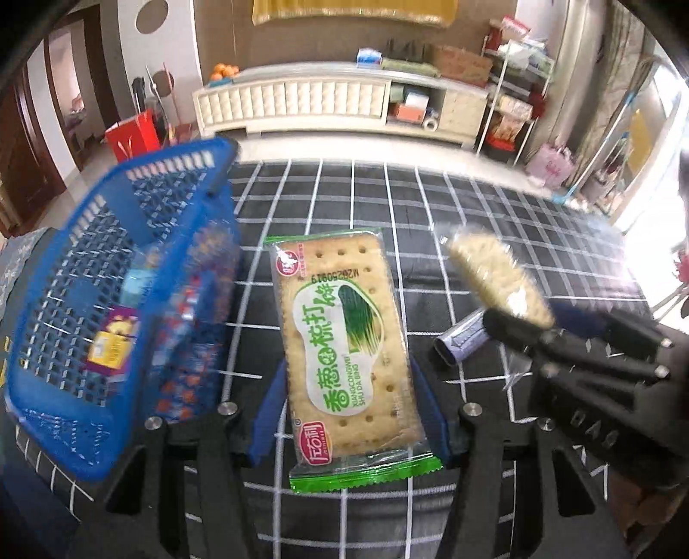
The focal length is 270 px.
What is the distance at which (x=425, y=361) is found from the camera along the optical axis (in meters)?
0.105

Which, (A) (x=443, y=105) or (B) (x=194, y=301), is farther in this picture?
(A) (x=443, y=105)

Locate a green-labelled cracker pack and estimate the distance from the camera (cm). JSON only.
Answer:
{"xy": [344, 348], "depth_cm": 10.7}

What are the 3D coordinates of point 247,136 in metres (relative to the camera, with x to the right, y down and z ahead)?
(-0.610, -0.924, 1.325)

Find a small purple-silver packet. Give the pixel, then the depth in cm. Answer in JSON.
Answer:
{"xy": [460, 342], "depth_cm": 20.6}

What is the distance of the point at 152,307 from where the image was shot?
93 millimetres

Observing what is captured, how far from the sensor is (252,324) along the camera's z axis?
22.9 centimetres

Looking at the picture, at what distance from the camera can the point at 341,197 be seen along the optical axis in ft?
1.095

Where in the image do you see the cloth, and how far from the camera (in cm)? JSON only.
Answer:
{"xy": [474, 207], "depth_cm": 34.4}

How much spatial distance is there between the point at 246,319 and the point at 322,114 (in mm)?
1433

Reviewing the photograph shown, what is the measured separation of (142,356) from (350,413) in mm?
90

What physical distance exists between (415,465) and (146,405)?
11.9 cm

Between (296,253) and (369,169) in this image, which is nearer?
(296,253)

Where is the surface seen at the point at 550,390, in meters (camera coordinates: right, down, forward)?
(0.067, 0.034, 0.063)

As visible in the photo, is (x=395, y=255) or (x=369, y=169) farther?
(x=369, y=169)

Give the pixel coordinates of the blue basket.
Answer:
(107, 275)

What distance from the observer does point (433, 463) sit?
93 millimetres

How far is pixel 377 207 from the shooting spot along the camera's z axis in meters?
0.325

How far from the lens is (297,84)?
1075 millimetres

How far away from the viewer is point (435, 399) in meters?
0.080
